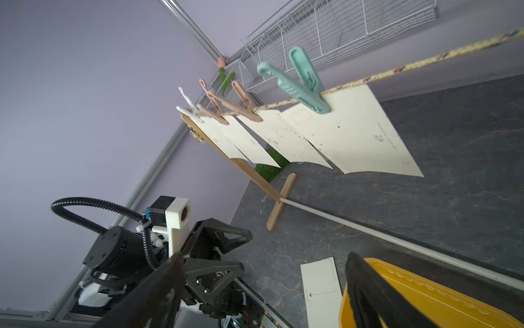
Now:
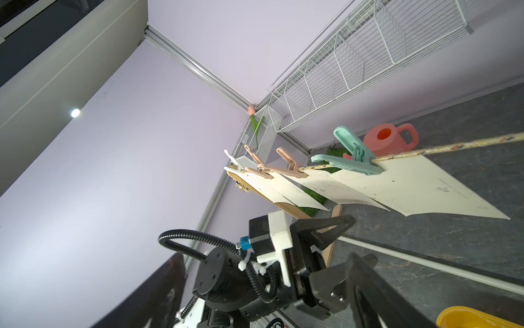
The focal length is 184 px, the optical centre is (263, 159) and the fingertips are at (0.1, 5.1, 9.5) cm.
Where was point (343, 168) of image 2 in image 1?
[291, 93]
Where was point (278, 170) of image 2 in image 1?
[231, 106]
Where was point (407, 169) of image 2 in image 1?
[352, 107]
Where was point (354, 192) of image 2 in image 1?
[303, 144]
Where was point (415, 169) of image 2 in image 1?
[359, 107]
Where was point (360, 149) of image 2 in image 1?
[312, 80]
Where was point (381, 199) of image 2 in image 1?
[326, 151]
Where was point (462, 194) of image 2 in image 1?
[393, 144]
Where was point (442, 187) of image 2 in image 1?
[378, 135]
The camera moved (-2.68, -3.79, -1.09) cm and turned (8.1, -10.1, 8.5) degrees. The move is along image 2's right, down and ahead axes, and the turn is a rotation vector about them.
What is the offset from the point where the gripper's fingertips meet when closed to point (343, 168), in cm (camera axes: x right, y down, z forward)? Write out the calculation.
Match in image 1: (291, 93)
Lens distortion: small, but non-square pixels can throw off triangulation
Depth by eye ≈ 17.6 cm
Right of the camera = (x − centre x) × depth / focal length = (343 − 263) × 17.6 / 184 = 7.7 cm
Down from the camera = (y − centre y) × depth / focal length = (168 − 159) × 17.6 / 184 = 0.9 cm
From the fingertips = (right, down, depth) − fingertips = (7.7, 0.9, 17.6) − (0.1, 5.1, 9.5) = (7.6, -4.2, 8.1) cm
Between the fingers? no
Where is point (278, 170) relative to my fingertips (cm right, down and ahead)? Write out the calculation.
Match in image 1: (231, 106)
Lens distortion: small, but non-square pixels can throw off triangulation
Depth by eye ≈ 28.6 cm
Right of the camera = (x − centre x) × depth / focal length = (278 − 263) × 28.6 / 184 = 2.3 cm
Down from the camera = (y − centre y) × depth / focal length = (170 − 159) × 28.6 / 184 = 1.7 cm
From the fingertips = (right, down, depth) − fingertips = (2.3, 1.7, 28.6) − (0.1, 5.1, 9.5) = (2.2, -3.4, 19.1) cm
Between the fingers? no
